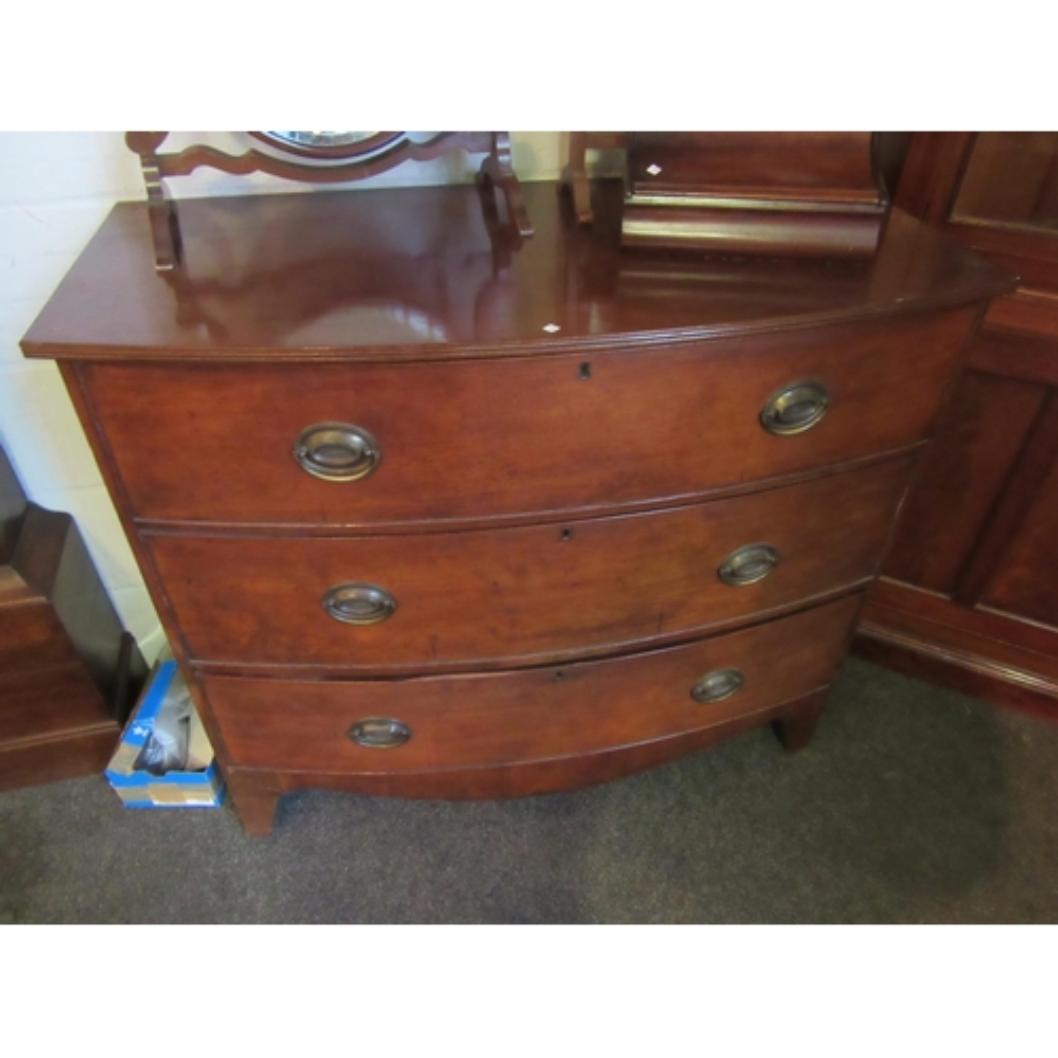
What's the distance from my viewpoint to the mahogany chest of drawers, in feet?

about 4.7 ft

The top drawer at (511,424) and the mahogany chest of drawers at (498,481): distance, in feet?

about 0.3 ft

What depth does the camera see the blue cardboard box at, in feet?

about 6.5 ft

